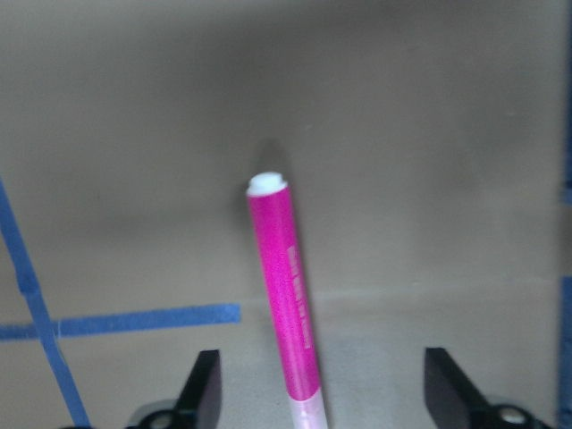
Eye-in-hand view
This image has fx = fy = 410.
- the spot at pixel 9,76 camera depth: 19.7 centimeters
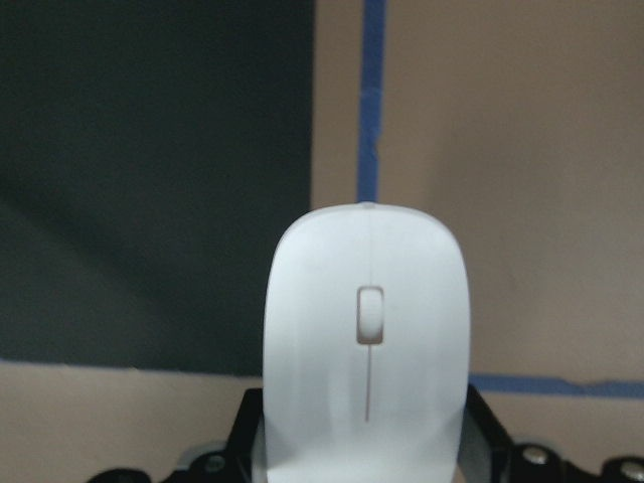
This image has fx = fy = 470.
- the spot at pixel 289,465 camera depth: 13.7 centimeters
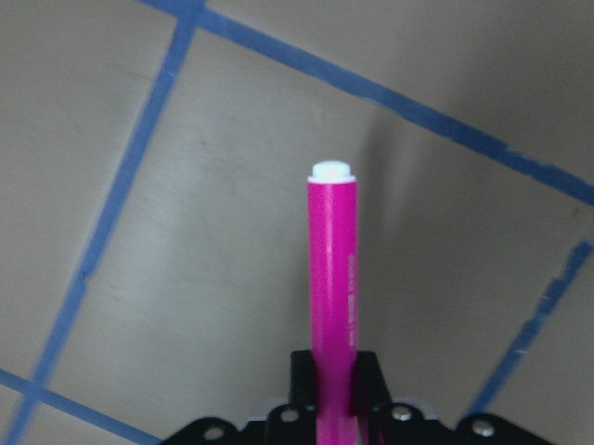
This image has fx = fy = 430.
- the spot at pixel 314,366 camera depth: 14.6 centimeters
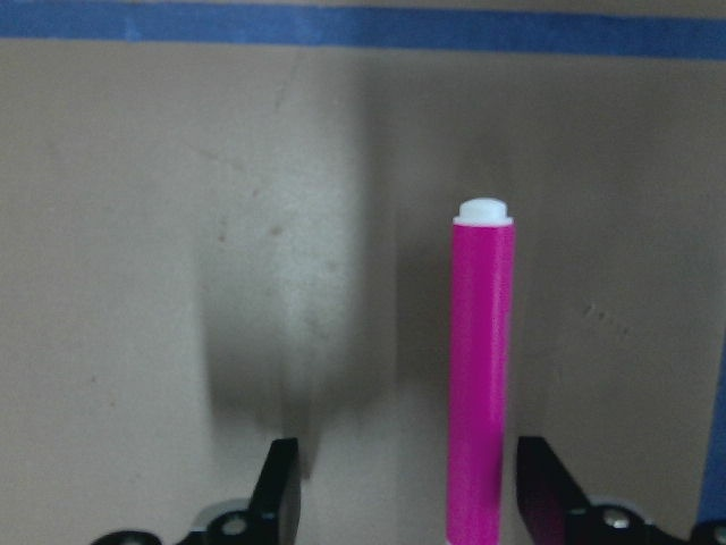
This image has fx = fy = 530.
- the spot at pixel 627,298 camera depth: 14.4 centimeters
